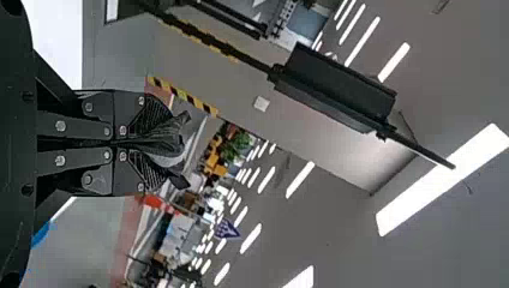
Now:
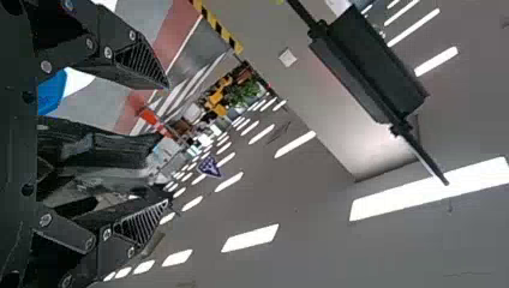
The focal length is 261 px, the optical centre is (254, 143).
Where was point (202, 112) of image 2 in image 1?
[203, 178]
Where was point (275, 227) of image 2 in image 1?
[310, 269]
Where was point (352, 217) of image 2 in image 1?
[381, 231]
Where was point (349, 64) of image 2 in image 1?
[314, 92]
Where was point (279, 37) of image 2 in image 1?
[246, 89]
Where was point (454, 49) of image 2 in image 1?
[405, 46]
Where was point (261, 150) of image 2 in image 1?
[271, 195]
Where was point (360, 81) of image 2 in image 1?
[330, 103]
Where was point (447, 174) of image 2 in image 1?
[449, 158]
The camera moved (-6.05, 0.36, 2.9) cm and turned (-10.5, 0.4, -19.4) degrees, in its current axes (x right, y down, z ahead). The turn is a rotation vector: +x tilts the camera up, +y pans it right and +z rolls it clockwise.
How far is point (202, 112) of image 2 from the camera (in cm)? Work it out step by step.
Match in image 1: (203, 178)
Lens distortion: small
With the camera's turn undone = (203, 178) rotated by (10.5, -0.4, 19.4) degrees = (201, 112)
Shift in x = 201 - 202 = -1 px, too small to triangulate
Depth by eye ≈ 1028.3 cm
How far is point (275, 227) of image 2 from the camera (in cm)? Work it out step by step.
Match in image 1: (310, 269)
Lens distortion: small
With the camera's turn undone = (310, 269) rotated by (10.5, -0.4, 19.4) degrees = (270, 225)
Shift in x = 270 - 275 = -5 px, too small to triangulate
Depth by eye ≈ 344.9 cm
